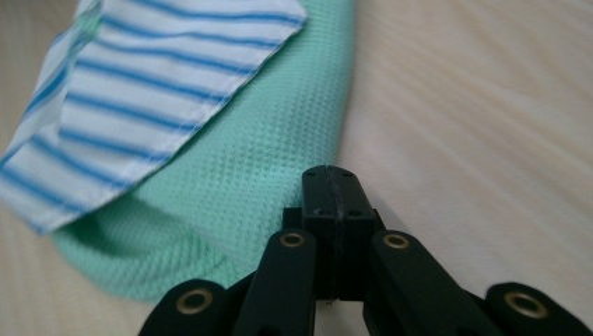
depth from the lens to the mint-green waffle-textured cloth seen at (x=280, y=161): 9cm.
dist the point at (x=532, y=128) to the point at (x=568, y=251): 5cm.
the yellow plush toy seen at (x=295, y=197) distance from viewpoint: No yellow plush toy in this image.
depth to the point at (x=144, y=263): 9cm.
